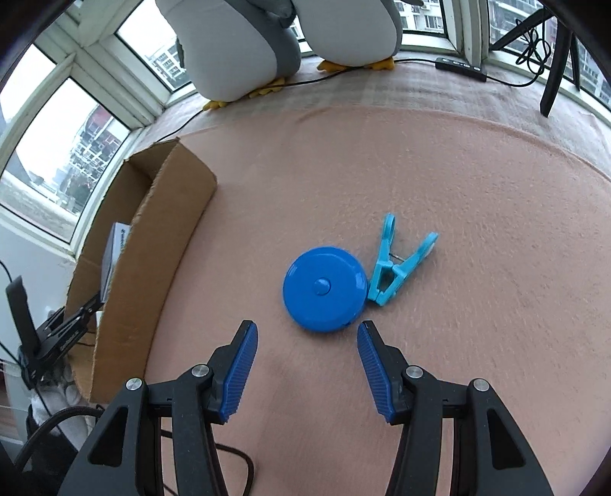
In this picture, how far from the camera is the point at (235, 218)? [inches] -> 7.5 inches.
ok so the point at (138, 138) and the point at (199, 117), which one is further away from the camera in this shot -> The point at (138, 138).
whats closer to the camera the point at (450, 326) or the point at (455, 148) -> The point at (450, 326).
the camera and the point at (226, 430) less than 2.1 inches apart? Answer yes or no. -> No.
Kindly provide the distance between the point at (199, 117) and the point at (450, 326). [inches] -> 17.7 inches.
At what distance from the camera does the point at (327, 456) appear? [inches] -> 4.3 inches.
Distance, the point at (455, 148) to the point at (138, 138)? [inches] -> 27.3 inches.
